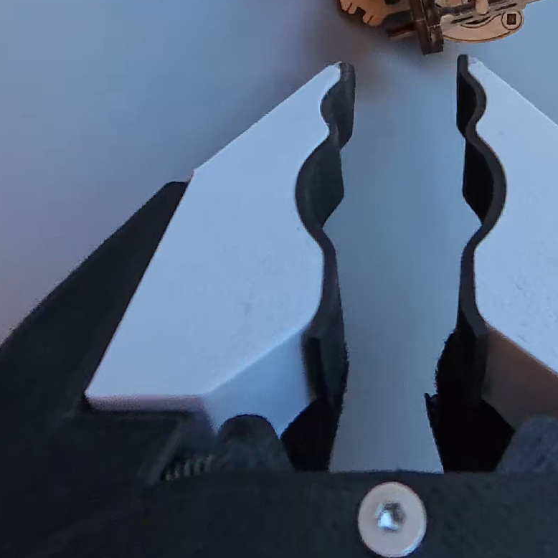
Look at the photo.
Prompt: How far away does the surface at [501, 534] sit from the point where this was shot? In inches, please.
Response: 2.1 in.

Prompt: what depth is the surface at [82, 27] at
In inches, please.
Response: 5.4 in.

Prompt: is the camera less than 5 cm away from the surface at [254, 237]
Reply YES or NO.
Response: NO.

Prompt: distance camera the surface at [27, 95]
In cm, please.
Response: 13.3 cm.

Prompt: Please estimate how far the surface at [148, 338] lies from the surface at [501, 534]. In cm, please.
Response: 4.5 cm.

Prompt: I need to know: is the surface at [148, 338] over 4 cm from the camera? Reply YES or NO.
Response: YES.

